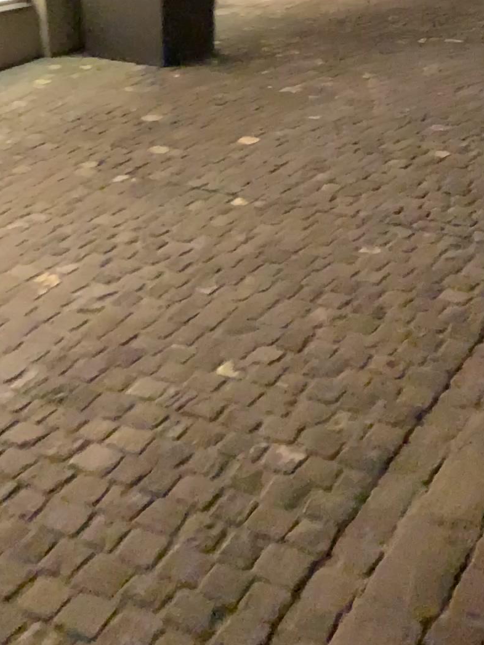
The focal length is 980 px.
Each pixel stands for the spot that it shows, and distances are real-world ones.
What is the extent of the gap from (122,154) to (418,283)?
5.71 ft

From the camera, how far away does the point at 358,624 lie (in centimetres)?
184

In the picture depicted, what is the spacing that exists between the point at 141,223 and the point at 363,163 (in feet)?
3.70

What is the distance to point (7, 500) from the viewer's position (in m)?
2.16

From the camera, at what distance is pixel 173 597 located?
1.91m

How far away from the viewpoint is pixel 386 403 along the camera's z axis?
2524mm

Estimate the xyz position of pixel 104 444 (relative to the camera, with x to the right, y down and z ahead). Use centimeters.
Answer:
(-33, 29, 235)

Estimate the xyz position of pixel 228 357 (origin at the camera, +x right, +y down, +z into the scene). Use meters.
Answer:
(-0.04, 0.10, 2.73)

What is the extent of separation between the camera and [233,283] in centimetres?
315

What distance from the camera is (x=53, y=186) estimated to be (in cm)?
398

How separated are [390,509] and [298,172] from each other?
7.30 feet

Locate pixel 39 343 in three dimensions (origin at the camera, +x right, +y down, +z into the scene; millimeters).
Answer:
(-576, 59, 2790)

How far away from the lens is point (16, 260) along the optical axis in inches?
130

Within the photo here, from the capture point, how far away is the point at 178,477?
2.24 m

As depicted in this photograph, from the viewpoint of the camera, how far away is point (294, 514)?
2.13 meters
